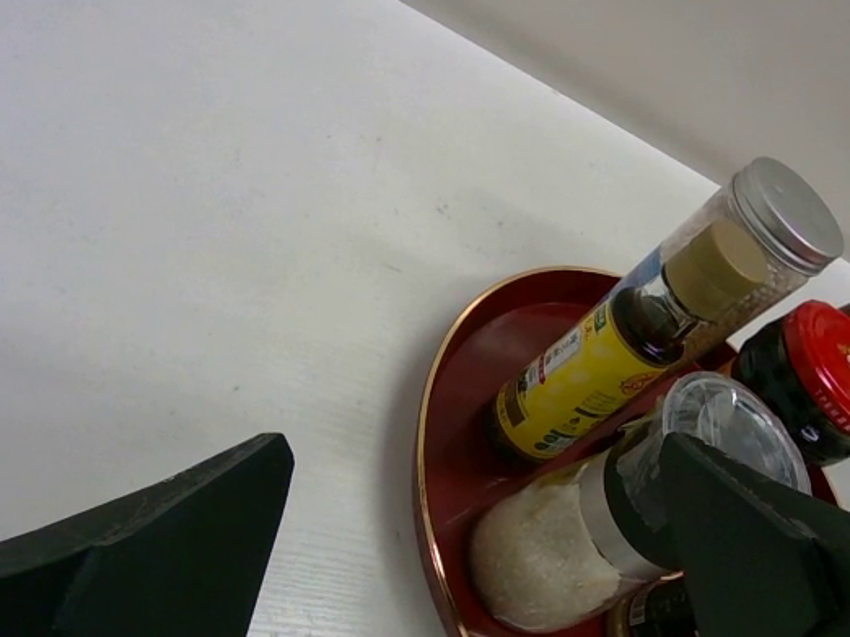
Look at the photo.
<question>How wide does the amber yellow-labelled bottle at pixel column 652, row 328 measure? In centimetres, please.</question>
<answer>~3.8 centimeters.</answer>
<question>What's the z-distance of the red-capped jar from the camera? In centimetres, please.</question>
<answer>~24.7 centimeters.</answer>
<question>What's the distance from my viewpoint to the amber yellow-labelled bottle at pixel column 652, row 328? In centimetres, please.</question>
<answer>~23.9 centimeters.</answer>
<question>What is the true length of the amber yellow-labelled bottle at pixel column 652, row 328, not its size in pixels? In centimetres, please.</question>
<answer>~14.5 centimeters.</answer>
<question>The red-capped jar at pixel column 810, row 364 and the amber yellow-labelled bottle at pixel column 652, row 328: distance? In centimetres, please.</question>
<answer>~6.6 centimeters.</answer>
